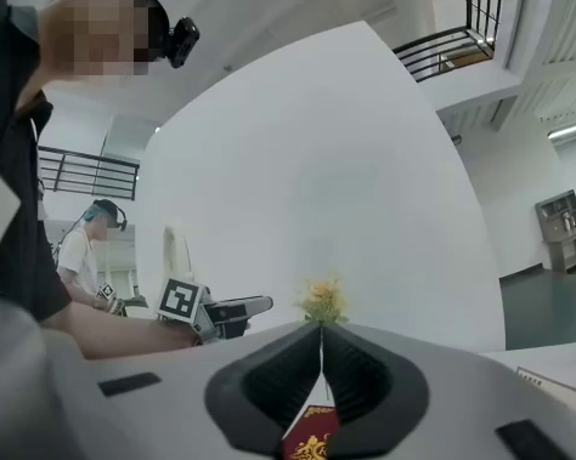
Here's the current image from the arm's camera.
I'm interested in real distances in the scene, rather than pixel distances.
Operator: Pixel (382, 317) to pixel (318, 111), how far?
Robot: 0.744 m
Operator: how far away is pixel (318, 111) from the camera in this shot
Robot: 0.620 m
Operator: Find the distance between pixel (389, 84) and the camera.
Robot: 0.453 m
Operator: What depth does the camera see pixel (382, 317) at?
Robot: 0.443 m
Operator: What depth does the camera see pixel (404, 115) at?
Robot: 0.428 m
Operator: From where this photo was taken, how far away is pixel (173, 96)?
Robot: 4.236 m
Operator: What's the depth to pixel (346, 61)?
Robot: 0.554 m
Operator: Camera distance of pixel (270, 279)?
Robot: 0.715 m
